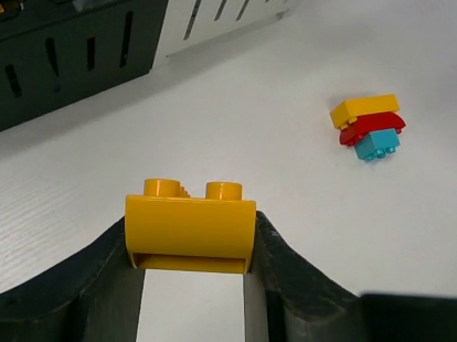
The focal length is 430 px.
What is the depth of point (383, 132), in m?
0.440
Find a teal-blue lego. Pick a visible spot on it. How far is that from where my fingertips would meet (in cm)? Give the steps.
Where the fingertips would meet: at (189, 221), depth ≈ 14.9 cm
Teal-blue lego: at (380, 143), depth ≈ 43.5 cm
Ahead = object depth − fingertip depth = 43.5 − 14.9 = 28.6 cm
Right of the fingertips ≈ 18.2 cm
Down from the fingertips ≈ -4.5 cm
Distance = √(ahead² + right² + down²) = √(28.6² + 18.2² + (-4.5)²) = 34.2 cm
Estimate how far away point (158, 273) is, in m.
0.374
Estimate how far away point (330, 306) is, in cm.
7.2
